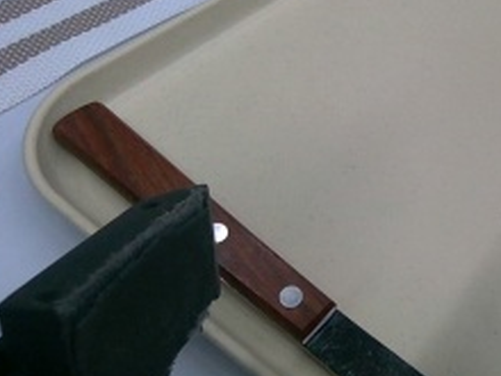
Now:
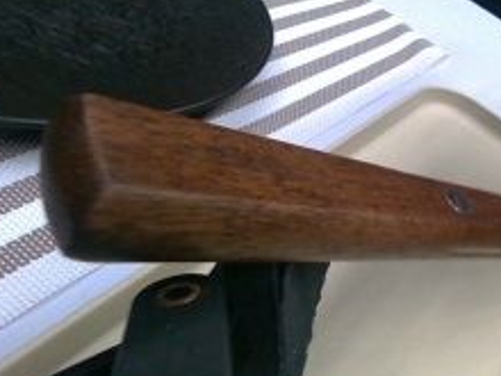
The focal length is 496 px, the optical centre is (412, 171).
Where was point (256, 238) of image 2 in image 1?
on the gripper
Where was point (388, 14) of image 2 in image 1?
out of view
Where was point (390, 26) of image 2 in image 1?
out of view
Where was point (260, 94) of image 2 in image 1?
out of view
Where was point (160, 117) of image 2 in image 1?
on the gripper
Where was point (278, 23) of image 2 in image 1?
out of view
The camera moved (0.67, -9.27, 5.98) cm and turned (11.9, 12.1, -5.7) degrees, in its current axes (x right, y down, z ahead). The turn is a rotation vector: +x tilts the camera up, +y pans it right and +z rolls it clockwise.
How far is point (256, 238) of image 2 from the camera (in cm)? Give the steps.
Match in image 1: it moves with the camera, so can't triangulate
Depth by eye ~ 6.1 cm
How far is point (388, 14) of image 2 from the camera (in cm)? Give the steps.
Match in image 1: out of view, so can't triangulate
Depth by eye ~ 42.3 cm
